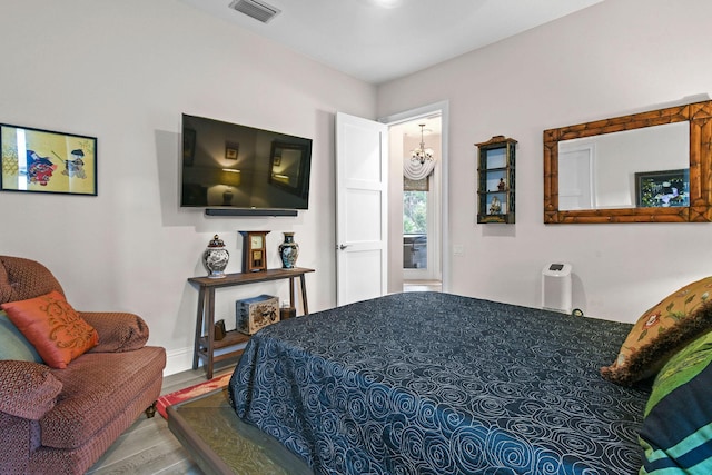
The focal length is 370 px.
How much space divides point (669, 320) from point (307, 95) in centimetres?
361

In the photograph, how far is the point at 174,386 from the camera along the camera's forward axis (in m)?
2.76

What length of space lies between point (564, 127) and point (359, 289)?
258 cm

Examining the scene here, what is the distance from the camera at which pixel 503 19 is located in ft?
10.4

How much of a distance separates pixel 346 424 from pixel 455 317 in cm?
97

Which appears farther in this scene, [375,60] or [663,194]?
[375,60]

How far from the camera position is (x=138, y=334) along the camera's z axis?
2.18 metres

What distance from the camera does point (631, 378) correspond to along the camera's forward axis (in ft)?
3.79

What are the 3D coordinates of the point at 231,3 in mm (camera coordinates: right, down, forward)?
(-998, -1880, 2957)

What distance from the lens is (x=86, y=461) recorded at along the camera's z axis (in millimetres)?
1572

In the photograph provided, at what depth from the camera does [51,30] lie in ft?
7.93

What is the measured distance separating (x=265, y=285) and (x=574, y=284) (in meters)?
2.80

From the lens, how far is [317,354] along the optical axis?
4.89 ft

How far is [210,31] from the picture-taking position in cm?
315

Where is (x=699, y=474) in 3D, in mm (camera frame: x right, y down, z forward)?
(638, 440, 683)

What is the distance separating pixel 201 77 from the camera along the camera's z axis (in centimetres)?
312

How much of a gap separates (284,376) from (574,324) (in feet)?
4.94

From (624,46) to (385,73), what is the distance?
91.1 inches

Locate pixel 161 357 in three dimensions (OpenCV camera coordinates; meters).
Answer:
(-1.16, 0.72, 2.20)

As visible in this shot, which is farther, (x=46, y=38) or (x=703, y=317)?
(x=46, y=38)

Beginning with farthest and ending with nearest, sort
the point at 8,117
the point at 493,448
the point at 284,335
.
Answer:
the point at 8,117
the point at 284,335
the point at 493,448

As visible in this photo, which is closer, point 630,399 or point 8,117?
point 630,399

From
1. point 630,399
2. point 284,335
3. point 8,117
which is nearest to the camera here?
point 630,399
